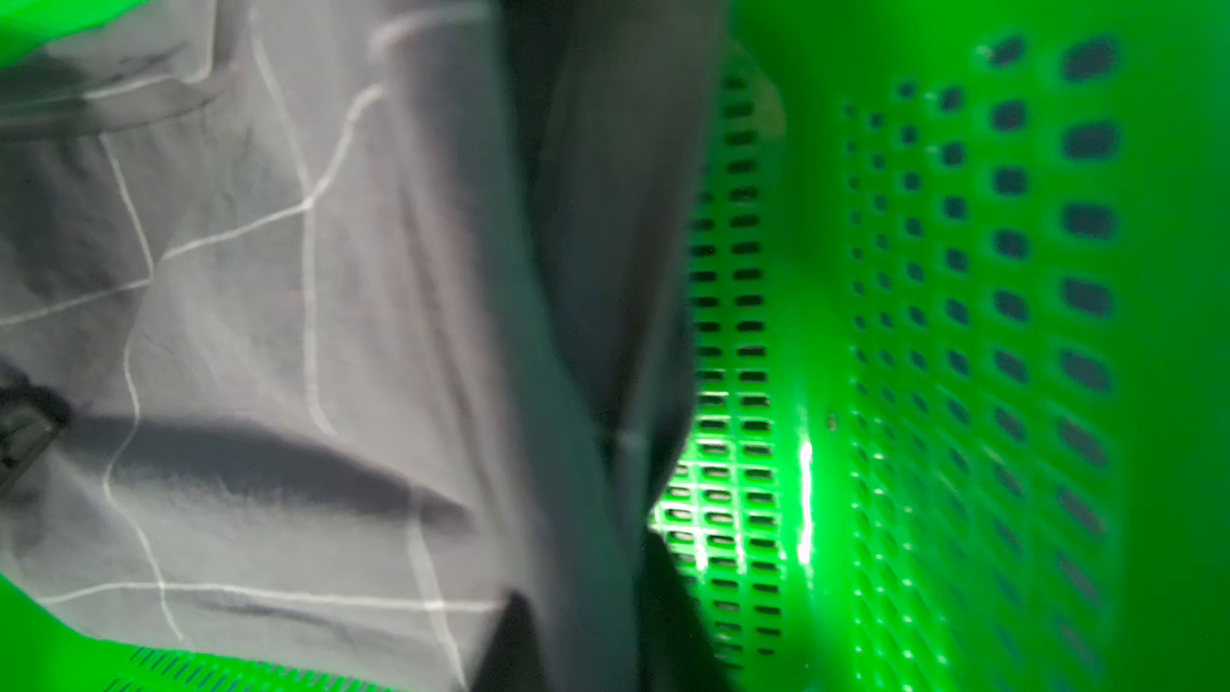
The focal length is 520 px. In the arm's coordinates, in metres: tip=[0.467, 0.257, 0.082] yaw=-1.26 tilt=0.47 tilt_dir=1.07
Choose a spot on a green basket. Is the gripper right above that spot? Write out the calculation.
Green basket: pixel (934, 2)
Going straight down, the gripper lands at: (578, 583)
Offset right in the image: about 0.051 m
Offset up in the image: about 0.092 m
Image right, in the arm's axes = (cos(yaw), sin(yaw)) = (cos(-1.26), sin(-1.26)) = (0.306, -0.952)
Image up, in the arm's axes = (-sin(yaw), cos(yaw)) = (0.952, 0.306)
Move = offset right * image right + offset up * image up = 0.051 * (0.306, -0.952) + 0.092 * (0.952, 0.306) = (0.103, -0.020) m
New position = tip + move = (0.467, 0.257) + (0.103, -0.020) = (0.570, 0.237) m
Length of the move = sqrt(0.103^2 + (-0.020)^2) = 0.105 m
Lined up (within 0.02 m)? 0.105 >= 0.02, so no
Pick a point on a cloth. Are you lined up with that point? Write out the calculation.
Cloth: pixel (268, 290)
Going straight down, the gripper lands at: (578, 583)
Offset right in the image: about -0.070 m
Offset up in the image: about 0.048 m
Image right, in the arm's axes = (cos(yaw), sin(yaw)) = (cos(-1.26), sin(-1.26)) = (0.306, -0.952)
Image up, in the arm's axes = (-sin(yaw), cos(yaw)) = (0.952, 0.306)
Move = offset right * image right + offset up * image up = -0.070 * (0.306, -0.952) + 0.048 * (0.952, 0.306) = (0.024, 0.081) m
New position = tip + move = (0.467, 0.257) + (0.024, 0.081) = (0.491, 0.338) m
Length of the move = sqrt(0.024^2 + 0.081^2) = 0.084 m
Lined up (within 0.02 m)? 0.084 >= 0.02, so no
